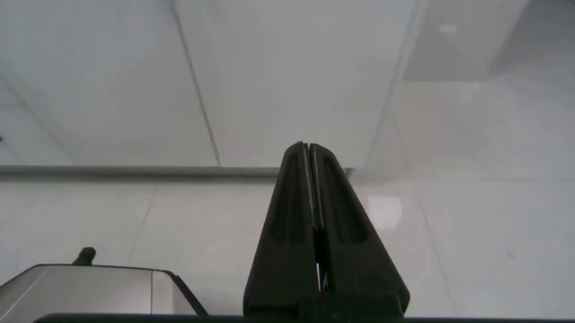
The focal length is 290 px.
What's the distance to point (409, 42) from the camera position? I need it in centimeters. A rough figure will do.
The depth is 54 centimeters.
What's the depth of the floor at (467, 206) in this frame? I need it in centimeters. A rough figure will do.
Roughly 86 centimeters from the viewpoint.
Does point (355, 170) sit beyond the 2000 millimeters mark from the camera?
No.
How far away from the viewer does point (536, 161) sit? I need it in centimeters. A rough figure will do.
It's roughly 96 centimeters from the lens.
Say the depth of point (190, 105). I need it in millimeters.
662 millimeters.
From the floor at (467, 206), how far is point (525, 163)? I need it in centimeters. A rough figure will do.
They're about 30 centimeters apart.
